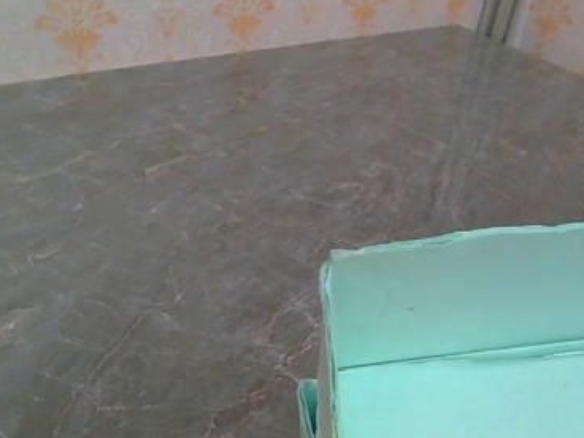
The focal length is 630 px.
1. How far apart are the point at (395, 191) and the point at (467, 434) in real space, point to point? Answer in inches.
11.5
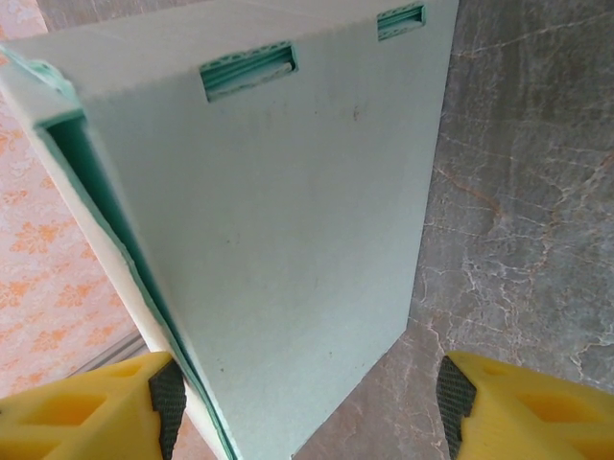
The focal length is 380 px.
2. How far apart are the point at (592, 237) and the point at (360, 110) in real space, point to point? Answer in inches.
3.1
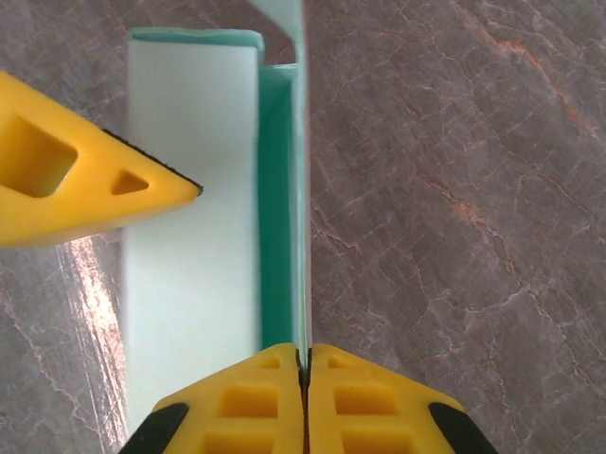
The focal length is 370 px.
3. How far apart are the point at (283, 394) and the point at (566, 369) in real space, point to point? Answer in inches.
9.5
